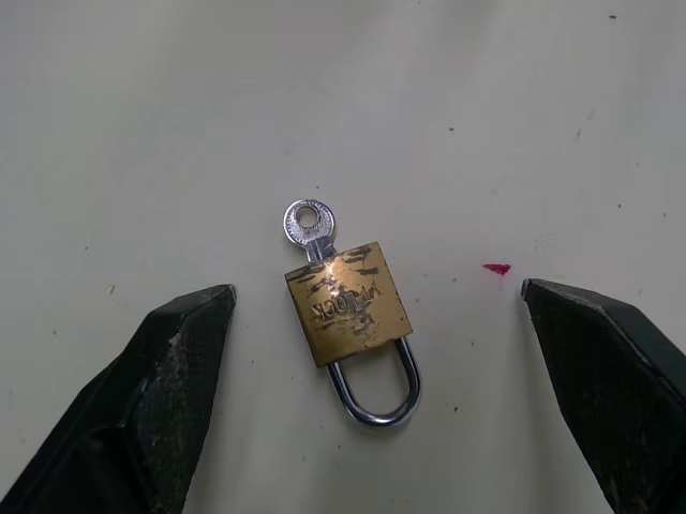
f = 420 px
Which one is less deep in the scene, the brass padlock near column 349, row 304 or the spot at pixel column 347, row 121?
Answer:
The brass padlock near column 349, row 304.
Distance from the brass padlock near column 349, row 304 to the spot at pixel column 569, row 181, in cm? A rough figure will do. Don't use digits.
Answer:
Seven centimetres.
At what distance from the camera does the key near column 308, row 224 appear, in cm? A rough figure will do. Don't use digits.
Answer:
Eleven centimetres.
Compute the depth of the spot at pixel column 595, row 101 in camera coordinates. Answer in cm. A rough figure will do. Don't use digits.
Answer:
Twelve centimetres.
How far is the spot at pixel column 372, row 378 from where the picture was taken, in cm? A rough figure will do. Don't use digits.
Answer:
Ten centimetres.
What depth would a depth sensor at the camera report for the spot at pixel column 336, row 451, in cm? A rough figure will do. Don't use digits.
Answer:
Ten centimetres.
